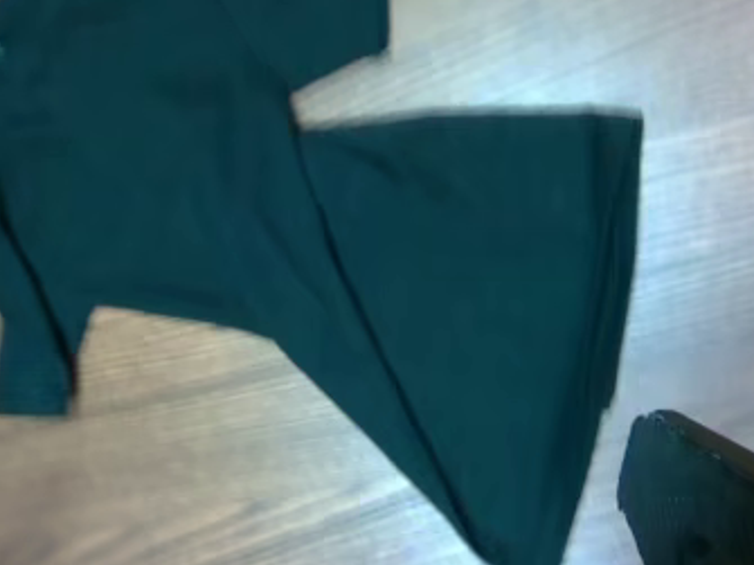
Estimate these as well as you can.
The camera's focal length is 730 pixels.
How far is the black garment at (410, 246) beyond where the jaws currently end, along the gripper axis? about 14.3 inches
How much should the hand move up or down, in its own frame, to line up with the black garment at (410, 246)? 7.0 inches down
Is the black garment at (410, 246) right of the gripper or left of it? right
